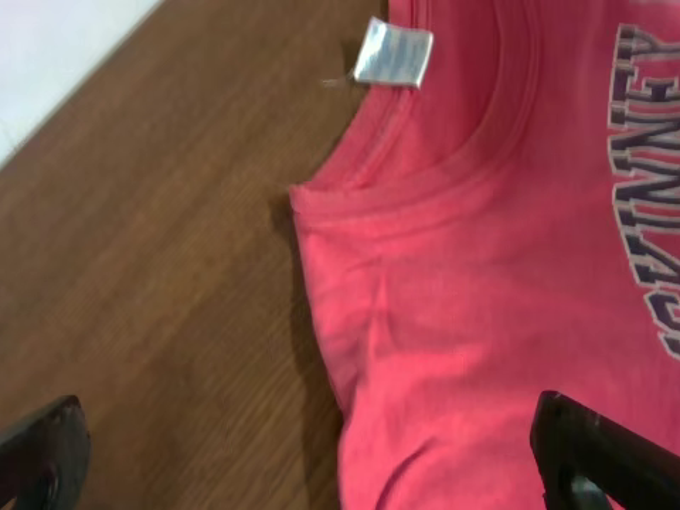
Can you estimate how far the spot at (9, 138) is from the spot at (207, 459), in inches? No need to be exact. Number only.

8

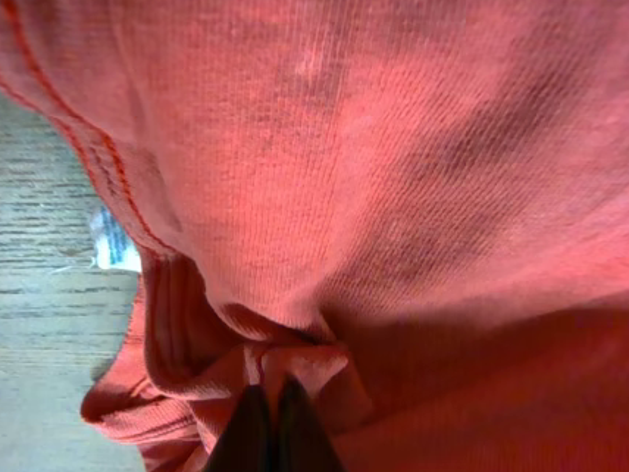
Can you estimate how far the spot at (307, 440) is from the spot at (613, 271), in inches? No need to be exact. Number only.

4

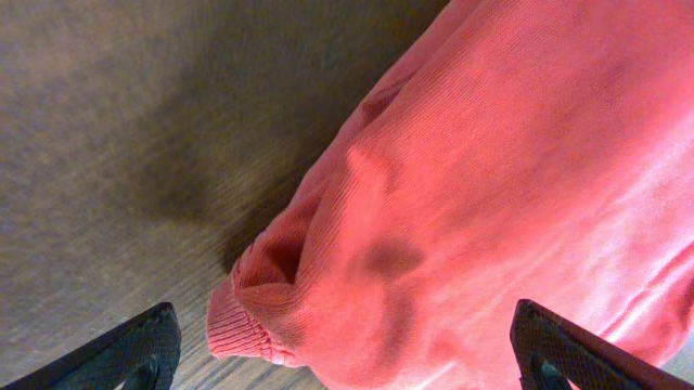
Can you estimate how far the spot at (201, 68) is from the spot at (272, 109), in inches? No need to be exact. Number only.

1

